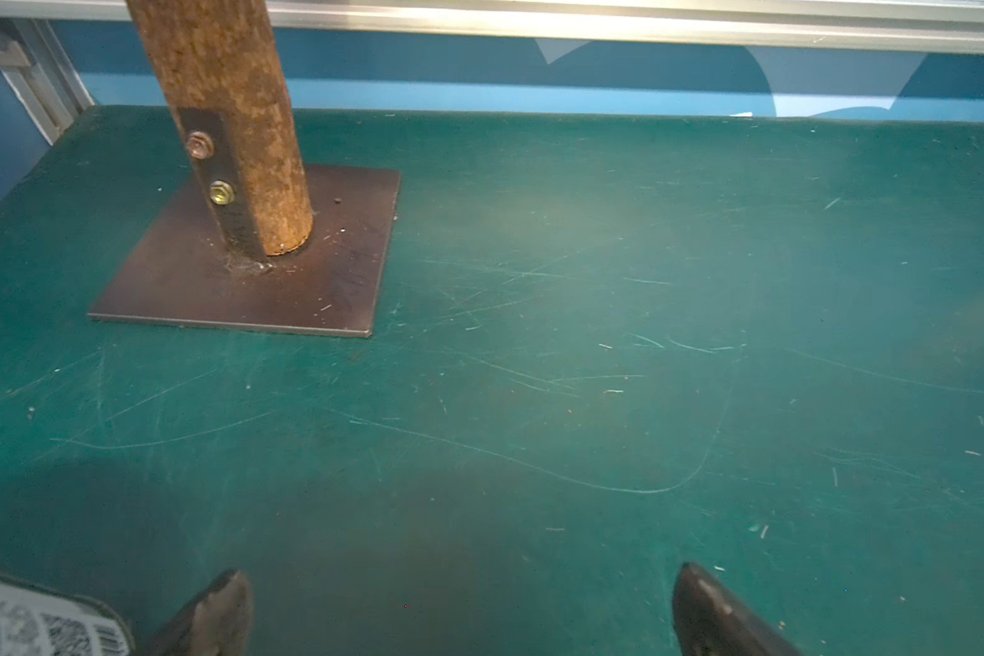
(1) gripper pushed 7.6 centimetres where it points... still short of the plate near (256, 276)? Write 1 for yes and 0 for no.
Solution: 1
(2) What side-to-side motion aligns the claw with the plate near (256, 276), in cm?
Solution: Left: 11.1 centimetres.
